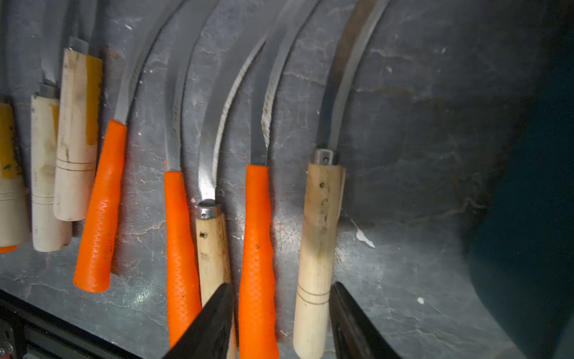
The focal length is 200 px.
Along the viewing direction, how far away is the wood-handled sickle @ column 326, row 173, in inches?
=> Somewhere near 4.7 inches.
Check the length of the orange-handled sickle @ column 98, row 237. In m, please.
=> close to 0.142 meters
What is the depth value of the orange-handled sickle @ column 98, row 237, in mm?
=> Its depth is about 172 millimeters.
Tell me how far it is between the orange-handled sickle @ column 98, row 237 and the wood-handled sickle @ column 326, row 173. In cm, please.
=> Just about 19.7 centimeters.
